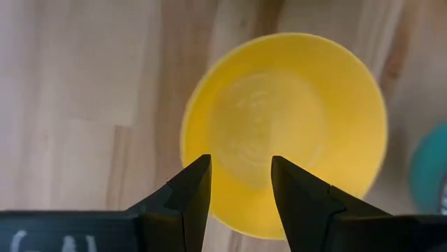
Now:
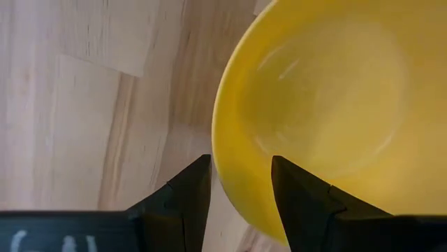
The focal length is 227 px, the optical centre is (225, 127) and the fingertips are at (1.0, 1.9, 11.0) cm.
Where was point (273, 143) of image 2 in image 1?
[236, 162]
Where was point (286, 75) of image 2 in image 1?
[242, 104]
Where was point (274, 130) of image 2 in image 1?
[234, 153]
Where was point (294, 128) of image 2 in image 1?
[249, 150]
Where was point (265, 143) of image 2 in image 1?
[230, 162]
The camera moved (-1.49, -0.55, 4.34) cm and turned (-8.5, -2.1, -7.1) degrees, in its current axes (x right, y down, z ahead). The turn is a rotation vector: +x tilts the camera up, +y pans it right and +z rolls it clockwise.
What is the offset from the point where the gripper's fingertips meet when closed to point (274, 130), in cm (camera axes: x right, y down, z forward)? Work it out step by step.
Match in image 1: (234, 153)
Lens distortion: small
With the camera's turn undone = (234, 153) rotated by (8.5, 2.1, 7.1) degrees = (241, 121)
Shift in x = 241 - 274 = -33 px
Pixels from centre = 241 - 225 = 16 px
Depth = (focal length * move right - pixels from centre * move ahead) / shift = (227 * (-1.49) - 16 * 4.34) / (-33) = (-338.23 - 69.44) / (-33) = -407.67 / (-33) = 12.4 cm
Right of the camera = (x - centre x) * depth / focal length = (274 - 225) * 12.4 / 227 = 2.7 cm
Down from the camera = (y - centre y) * depth / focal length = (130 - 127) * 12.4 / 227 = 0.2 cm
Offset = (right, down, depth) - fingertips = (2.7, 0.2, 12.4) - (1.0, 1.9, 11.0) = (1.7, -1.7, 1.4) cm
If I closed now, would that point be between the fingertips? no
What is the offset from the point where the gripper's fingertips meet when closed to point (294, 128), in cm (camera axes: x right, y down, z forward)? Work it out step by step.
Match in image 1: (249, 150)
Lens distortion: small
With the camera's turn undone = (249, 150) rotated by (8.5, 2.1, 7.1) degrees = (256, 120)
Shift in x = 256 - 294 = -38 px
Pixels from centre = 256 - 225 = 31 px
Depth = (focal length * move right - pixels from centre * move ahead) / shift = (227 * (-1.49) - 31 * 4.34) / (-38) = (-338.23 - 134.54) / (-38) = -472.77 / (-38) = 12.4 cm
Right of the camera = (x - centre x) * depth / focal length = (294 - 225) * 12.4 / 227 = 3.8 cm
Down from the camera = (y - centre y) * depth / focal length = (128 - 127) * 12.4 / 227 = 0.1 cm
Offset = (right, down, depth) - fingertips = (3.8, 0.1, 12.4) - (1.0, 1.9, 11.0) = (2.8, -1.8, 1.4) cm
If I closed now, would that point be between the fingertips? no
